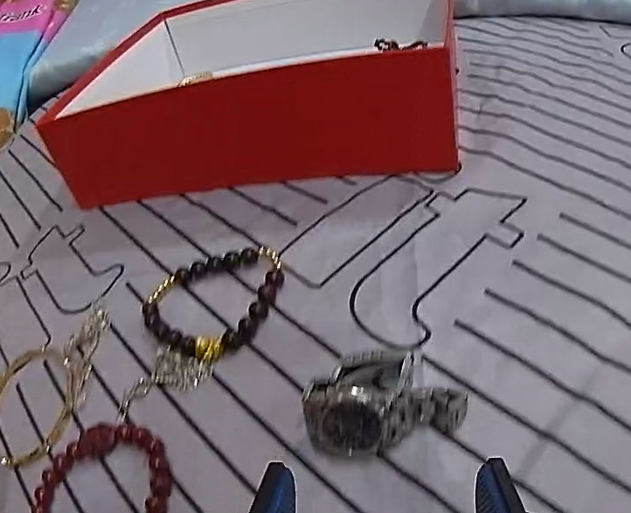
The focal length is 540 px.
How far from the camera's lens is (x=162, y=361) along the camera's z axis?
213mm

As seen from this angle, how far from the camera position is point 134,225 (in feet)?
0.948

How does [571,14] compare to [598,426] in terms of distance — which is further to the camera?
[571,14]

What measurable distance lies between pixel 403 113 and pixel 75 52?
419mm

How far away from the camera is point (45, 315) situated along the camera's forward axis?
0.839 feet

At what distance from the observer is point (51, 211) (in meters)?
0.332

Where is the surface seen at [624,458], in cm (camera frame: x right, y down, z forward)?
(9.3, 5.9, 13.7)

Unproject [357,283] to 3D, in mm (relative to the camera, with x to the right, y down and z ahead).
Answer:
(17, 11, 217)

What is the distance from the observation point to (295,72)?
23.2 cm

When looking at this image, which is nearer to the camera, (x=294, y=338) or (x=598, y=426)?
(x=598, y=426)

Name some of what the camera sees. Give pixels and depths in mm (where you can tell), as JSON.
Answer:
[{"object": "silver watch", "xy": [373, 409], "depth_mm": 159}, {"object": "red box", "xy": [277, 125], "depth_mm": 255}, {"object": "gold bangle", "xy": [19, 405]}, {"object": "dark bead bracelet", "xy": [220, 304]}, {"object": "silver chain", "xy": [168, 374]}]

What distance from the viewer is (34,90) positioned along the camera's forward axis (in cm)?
51.9

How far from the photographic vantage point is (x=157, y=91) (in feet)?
0.820

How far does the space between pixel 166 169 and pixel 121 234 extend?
0.043 m

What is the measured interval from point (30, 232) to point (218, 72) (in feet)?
0.650

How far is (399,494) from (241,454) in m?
0.056

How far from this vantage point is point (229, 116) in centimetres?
25.5

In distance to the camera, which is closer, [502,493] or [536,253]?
[502,493]
